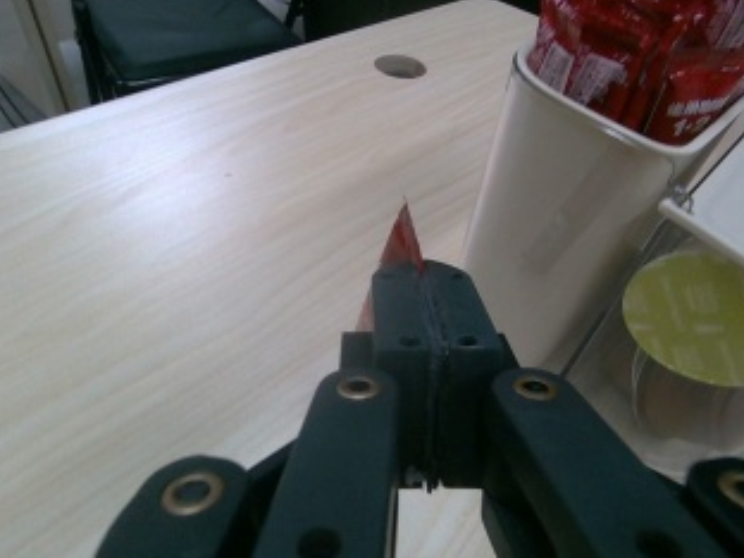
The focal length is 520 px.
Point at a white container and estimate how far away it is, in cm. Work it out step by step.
Location: (580, 177)
Edges: (509, 91), (656, 201)
Apparent size = √((656 - 509)² + (201 - 91)²) = 184 px
True size ≈ 6.5 cm
Depth = focal length · true size / apparent size = 520 · 6.5 / 184 = 18.4 cm
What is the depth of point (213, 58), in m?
0.980
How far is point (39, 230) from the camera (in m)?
0.291
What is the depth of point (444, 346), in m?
0.081
